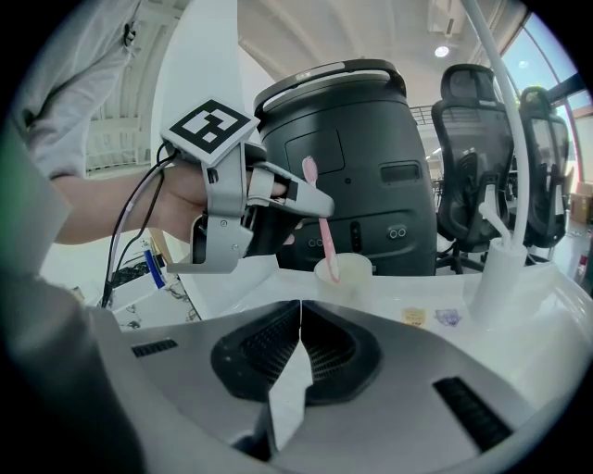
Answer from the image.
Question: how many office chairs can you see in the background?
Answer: Two office chairs.

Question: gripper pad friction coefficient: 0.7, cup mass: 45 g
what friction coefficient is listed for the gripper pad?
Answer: The gripper pad's friction coefficient is listed as 0.7.

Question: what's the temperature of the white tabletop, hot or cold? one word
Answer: Unknown

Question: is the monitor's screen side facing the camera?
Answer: No, the large dark object in the middle shows its back, with no lit screen visible.

Question: Next: depth of the surface at (195, 297) minus depth of the pink toothbrush @ (323, 227).
Answer: By about 6.5in.

